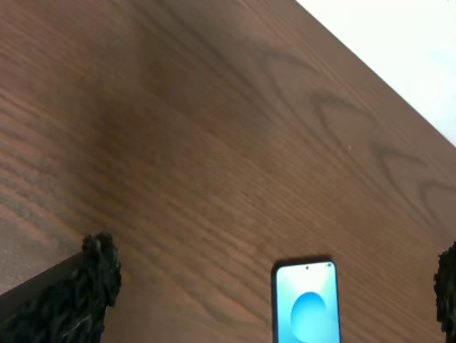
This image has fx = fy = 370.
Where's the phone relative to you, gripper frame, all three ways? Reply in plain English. Estimate: 2.8 cm to the right, 22.0 cm down and 18.1 cm forward.
